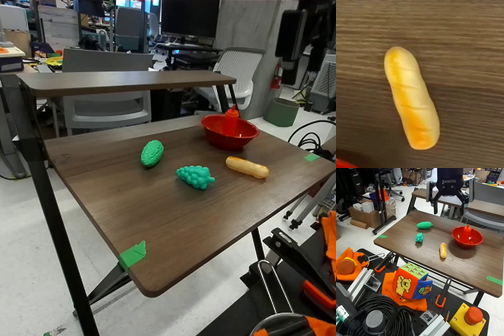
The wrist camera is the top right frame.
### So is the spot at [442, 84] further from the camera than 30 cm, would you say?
yes

